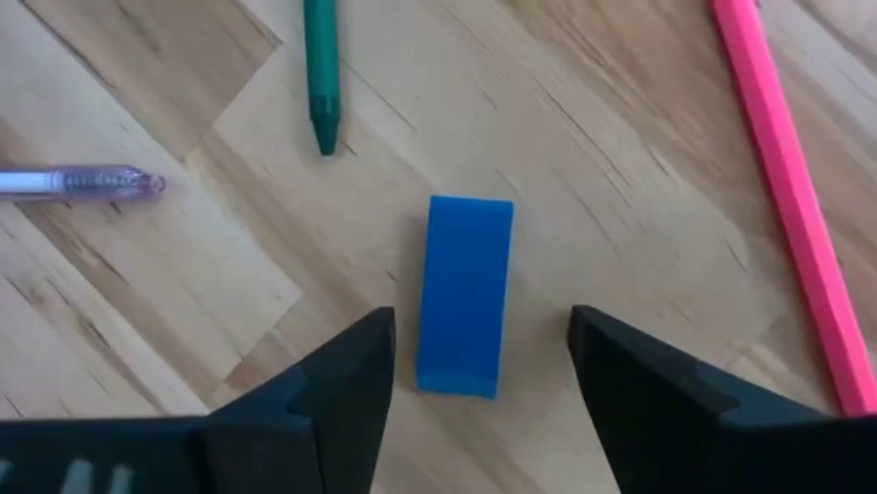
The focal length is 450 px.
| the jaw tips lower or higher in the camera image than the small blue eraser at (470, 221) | lower |
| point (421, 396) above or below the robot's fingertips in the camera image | below |
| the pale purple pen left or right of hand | left |
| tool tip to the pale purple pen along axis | 0.023 m |
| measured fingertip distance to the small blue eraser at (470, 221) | 0.026 m |
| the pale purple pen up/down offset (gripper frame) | up: 0.030 m |
